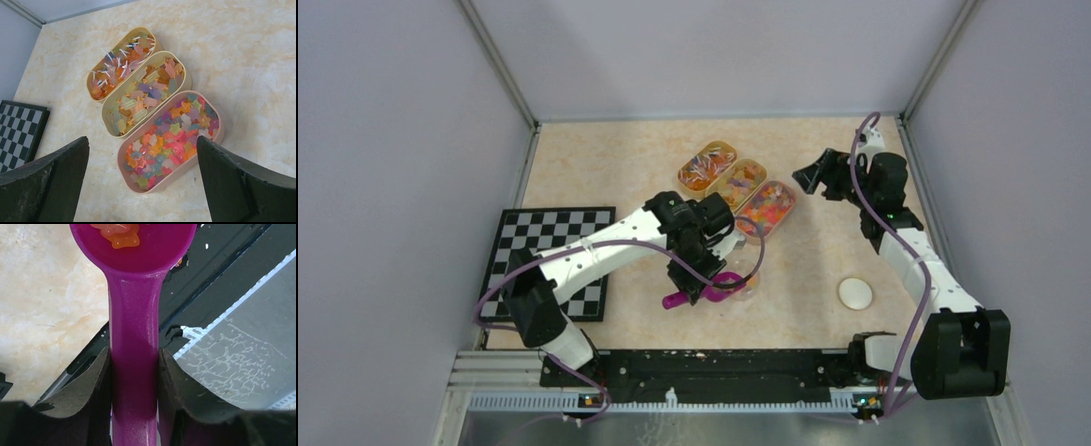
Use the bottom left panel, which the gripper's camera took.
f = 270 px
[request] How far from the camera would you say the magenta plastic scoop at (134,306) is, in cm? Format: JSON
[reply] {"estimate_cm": 12.0}
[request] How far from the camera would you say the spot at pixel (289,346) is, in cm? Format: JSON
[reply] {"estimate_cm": 46.0}
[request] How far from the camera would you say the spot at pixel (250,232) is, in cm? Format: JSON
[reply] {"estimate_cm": 28.0}
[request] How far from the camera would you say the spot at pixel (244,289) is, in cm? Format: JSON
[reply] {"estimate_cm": 33.5}
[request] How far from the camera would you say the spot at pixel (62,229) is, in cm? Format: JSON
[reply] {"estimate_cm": 22.9}
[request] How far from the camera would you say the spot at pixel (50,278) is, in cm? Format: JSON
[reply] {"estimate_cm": 26.0}
